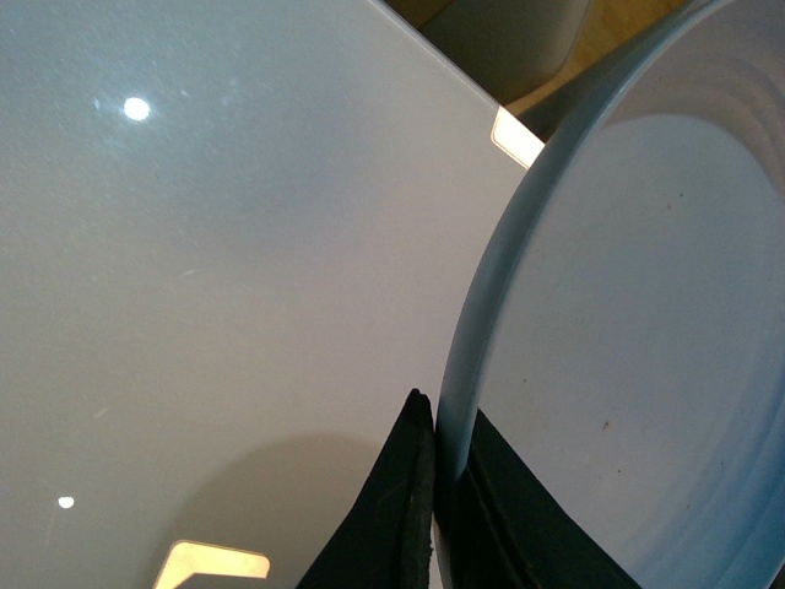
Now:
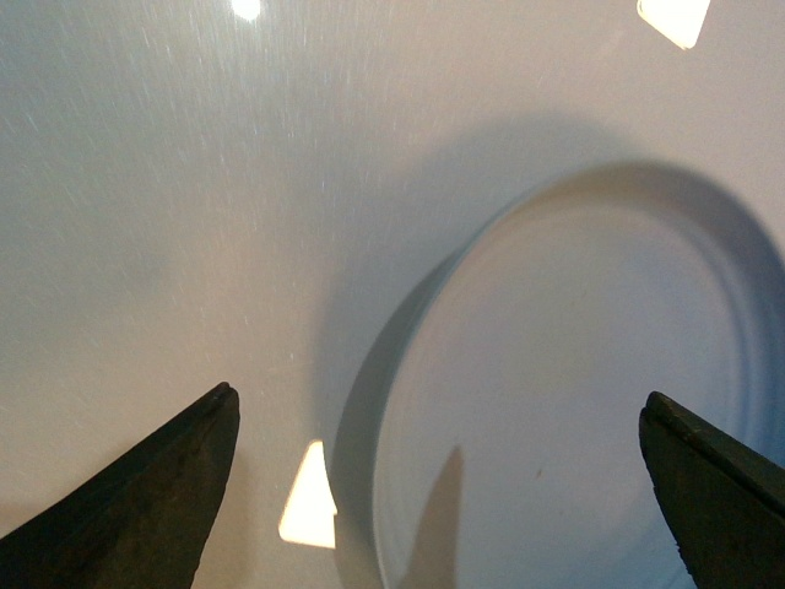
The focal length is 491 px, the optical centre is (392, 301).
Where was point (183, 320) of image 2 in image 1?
out of view
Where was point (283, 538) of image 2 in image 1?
out of view
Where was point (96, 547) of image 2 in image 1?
on the gripper
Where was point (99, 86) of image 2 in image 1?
out of view
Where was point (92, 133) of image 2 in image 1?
out of view
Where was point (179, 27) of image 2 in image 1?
out of view
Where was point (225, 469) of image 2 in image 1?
on the gripper
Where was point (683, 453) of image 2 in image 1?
on the gripper
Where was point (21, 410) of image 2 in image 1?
out of view
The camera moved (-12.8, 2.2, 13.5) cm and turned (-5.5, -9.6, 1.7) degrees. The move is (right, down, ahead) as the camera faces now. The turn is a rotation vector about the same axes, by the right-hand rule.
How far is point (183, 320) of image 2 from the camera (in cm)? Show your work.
Match in image 1: out of view, so can't triangulate
Depth ≈ 15.4 cm
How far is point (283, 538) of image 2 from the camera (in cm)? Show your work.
Match in image 1: out of view, so can't triangulate
Depth ≈ 16.6 cm
